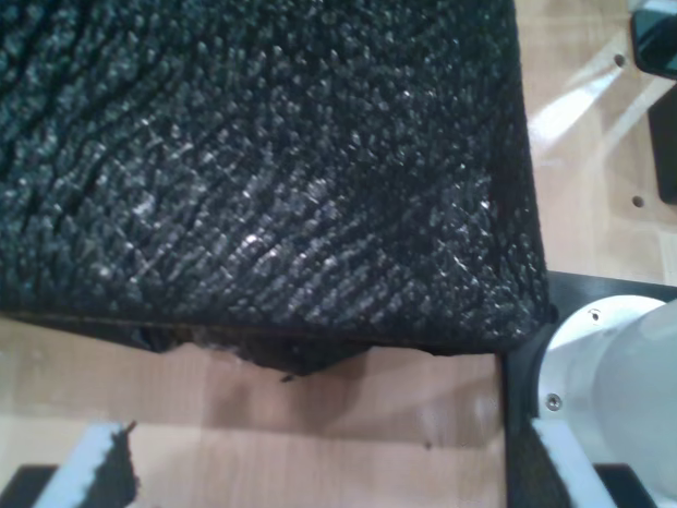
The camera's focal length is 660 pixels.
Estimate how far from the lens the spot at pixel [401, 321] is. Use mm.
about 249 mm
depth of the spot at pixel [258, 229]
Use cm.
about 24.8 cm
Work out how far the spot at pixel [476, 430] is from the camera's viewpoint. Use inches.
about 13.3 in
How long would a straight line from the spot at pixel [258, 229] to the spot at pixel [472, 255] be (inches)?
about 3.3 in
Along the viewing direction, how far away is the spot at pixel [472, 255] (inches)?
about 10.3 in
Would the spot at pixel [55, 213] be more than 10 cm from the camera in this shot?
yep
